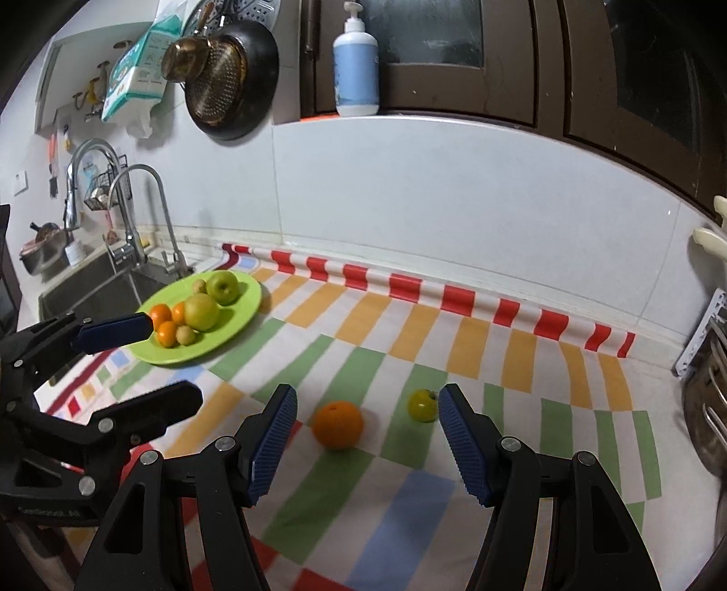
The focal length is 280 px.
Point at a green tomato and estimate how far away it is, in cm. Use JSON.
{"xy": [422, 403], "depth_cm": 22.7}
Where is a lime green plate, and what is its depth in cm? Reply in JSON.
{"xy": [236, 314], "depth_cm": 34.9}
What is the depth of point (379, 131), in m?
0.297
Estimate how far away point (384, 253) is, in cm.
39.3
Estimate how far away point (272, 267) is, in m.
0.471
